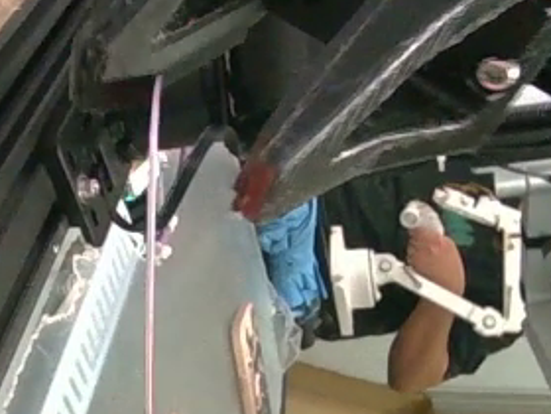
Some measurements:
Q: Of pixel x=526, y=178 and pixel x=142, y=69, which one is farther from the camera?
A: pixel x=526, y=178
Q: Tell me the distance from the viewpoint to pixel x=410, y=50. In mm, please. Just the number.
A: 109
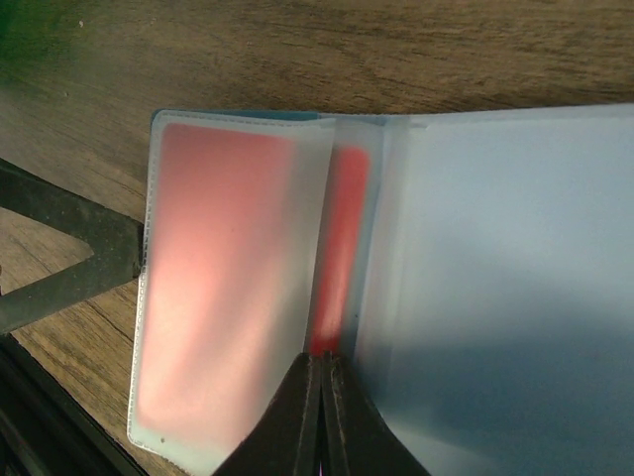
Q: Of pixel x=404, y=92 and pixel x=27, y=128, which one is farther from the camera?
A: pixel x=27, y=128
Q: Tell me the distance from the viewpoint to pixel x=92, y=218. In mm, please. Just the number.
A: 103
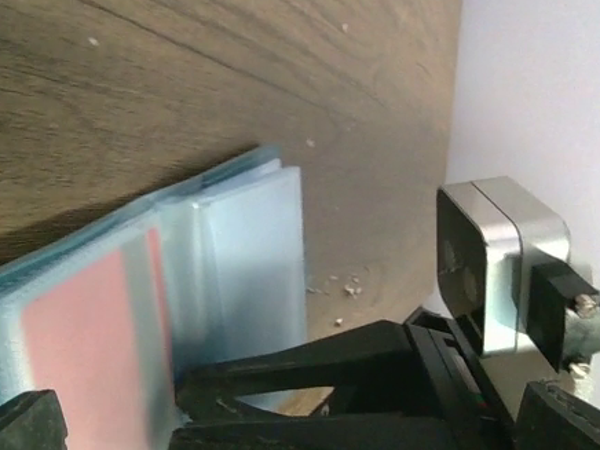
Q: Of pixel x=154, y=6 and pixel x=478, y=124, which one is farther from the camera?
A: pixel x=478, y=124
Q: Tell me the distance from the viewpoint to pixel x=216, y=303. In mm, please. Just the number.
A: 178
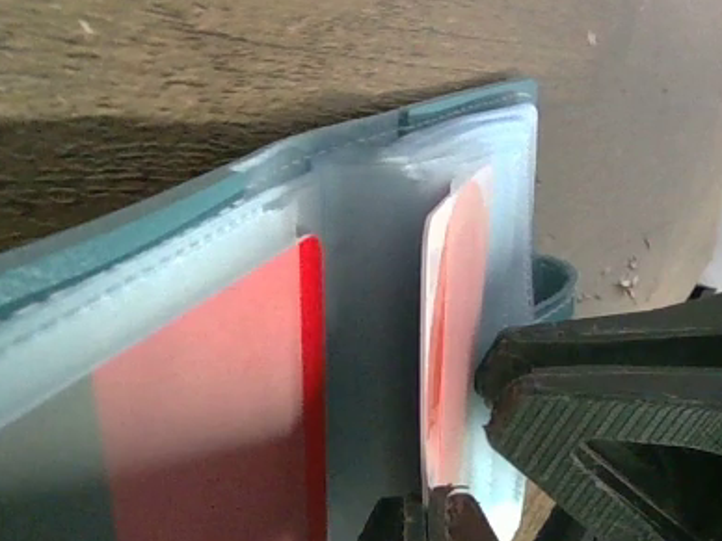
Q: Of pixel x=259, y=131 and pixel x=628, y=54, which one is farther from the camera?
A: pixel x=628, y=54
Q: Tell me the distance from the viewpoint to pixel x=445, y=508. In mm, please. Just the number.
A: 84
